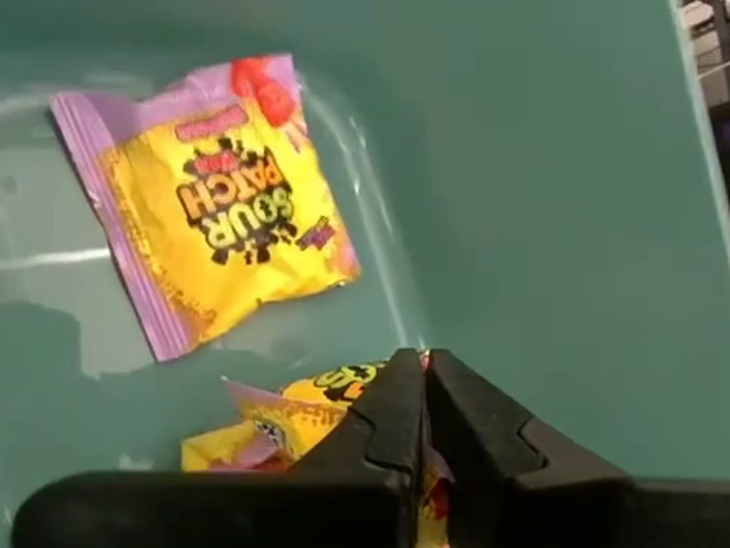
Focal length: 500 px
<question>Left or right: which direction should I push the packet located at (196, 159) to close its gap with the photo's centre line?</question>
<answer>right</answer>
<question>Is there more horizontal room between the packet located at (196, 159) and the left edge of the photo than between it and the right edge?</question>
<answer>no</answer>
<question>Suppose a robot drags the green bin located at (508, 122) a little to the left. Relative to the image, is that away from the centre or toward the centre?</question>
<answer>toward the centre</answer>
<question>Which half of the photo should I crop off to remove the part of the green bin located at (508, 122), right or left?</question>
<answer>right</answer>
